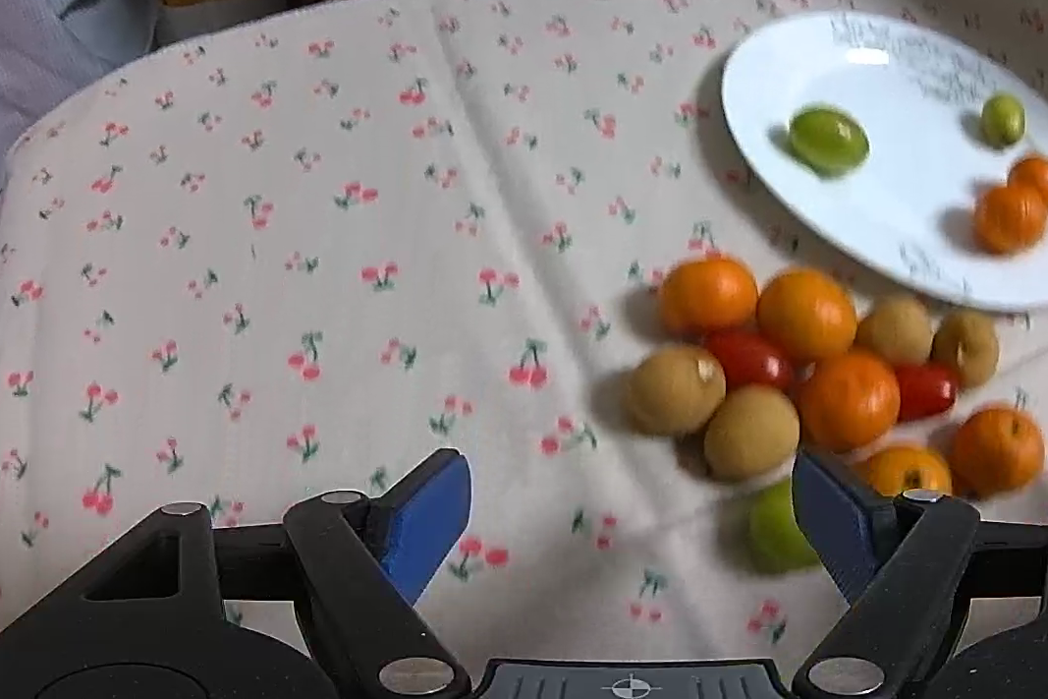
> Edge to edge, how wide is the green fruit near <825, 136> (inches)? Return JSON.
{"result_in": 1.3}
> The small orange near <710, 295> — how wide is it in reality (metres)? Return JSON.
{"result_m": 0.033}
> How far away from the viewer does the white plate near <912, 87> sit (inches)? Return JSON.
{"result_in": 14.3}
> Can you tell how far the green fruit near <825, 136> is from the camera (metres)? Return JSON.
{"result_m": 0.292}
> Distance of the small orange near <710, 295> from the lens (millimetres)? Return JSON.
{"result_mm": 235}
